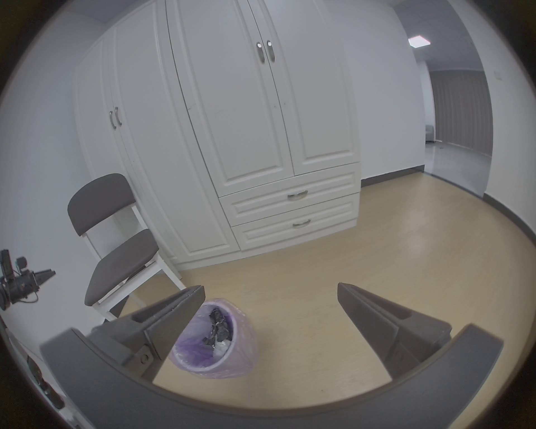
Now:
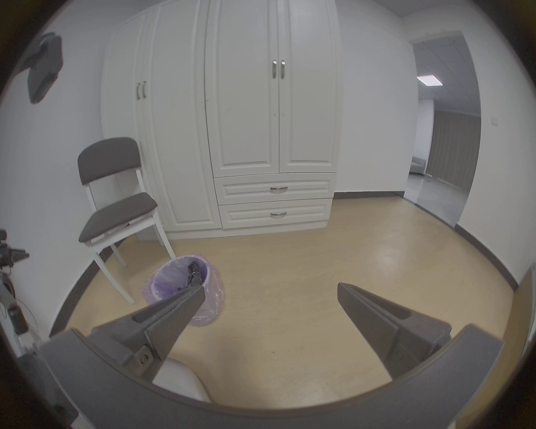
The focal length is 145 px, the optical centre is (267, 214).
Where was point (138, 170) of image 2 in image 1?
[134, 206]
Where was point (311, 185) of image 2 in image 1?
[334, 183]
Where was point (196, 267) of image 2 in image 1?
[219, 314]
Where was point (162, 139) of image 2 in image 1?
[150, 166]
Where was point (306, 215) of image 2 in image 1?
[332, 218]
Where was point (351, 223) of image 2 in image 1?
[381, 214]
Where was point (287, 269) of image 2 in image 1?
[324, 289]
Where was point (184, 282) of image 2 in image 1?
[208, 333]
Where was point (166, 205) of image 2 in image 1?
[174, 236]
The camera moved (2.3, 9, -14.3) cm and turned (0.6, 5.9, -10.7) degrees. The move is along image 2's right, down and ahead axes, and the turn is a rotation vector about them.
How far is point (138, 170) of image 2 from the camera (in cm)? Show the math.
In image 1: (134, 206)
Lens distortion: too large to triangulate
Estimated depth ~ 68.4 cm
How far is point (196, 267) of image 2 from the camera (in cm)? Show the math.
In image 1: (219, 314)
Lens distortion: too large to triangulate
Estimated depth ~ 53.5 cm
